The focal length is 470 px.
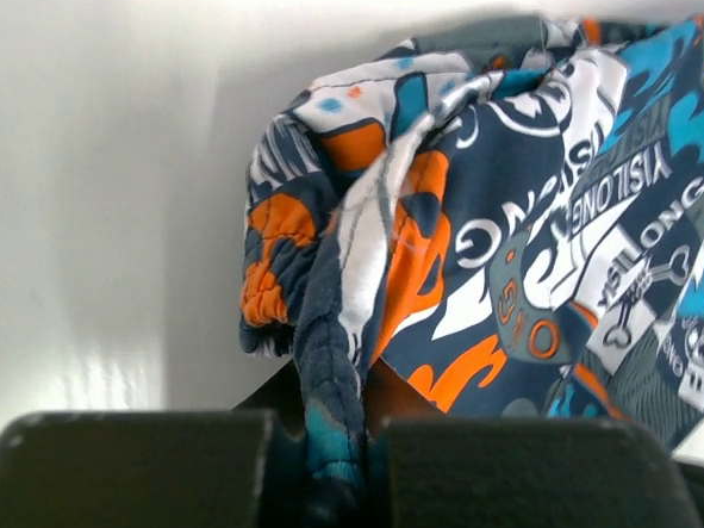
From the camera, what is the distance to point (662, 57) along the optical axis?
0.626 feet

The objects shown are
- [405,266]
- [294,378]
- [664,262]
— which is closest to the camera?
[294,378]

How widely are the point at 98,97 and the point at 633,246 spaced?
0.737ft

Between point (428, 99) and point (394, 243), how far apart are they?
0.181ft

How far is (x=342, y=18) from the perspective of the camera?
0.16 meters

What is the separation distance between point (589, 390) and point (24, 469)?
0.25m

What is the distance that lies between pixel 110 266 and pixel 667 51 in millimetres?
226

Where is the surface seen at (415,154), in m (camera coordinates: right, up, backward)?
(0.018, 0.032, -0.137)

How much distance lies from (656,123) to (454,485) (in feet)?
0.74

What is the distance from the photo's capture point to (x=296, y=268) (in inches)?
4.51

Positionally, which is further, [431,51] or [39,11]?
[431,51]

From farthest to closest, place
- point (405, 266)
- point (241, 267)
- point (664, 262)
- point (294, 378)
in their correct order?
point (664, 262)
point (241, 267)
point (405, 266)
point (294, 378)

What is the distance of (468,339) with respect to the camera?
18.2cm

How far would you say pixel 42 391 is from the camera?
0.439 ft

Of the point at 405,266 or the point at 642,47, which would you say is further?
the point at 642,47

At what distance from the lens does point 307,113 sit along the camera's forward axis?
13.4 centimetres

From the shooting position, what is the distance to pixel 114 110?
0.416 feet

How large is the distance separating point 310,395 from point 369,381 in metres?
0.01

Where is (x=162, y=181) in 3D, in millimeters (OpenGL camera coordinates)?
(-57, 25, -138)

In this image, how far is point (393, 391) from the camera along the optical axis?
8.7 cm

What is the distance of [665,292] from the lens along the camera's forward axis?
23.6 cm

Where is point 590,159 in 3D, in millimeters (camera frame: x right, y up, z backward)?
(92, 41, -180)
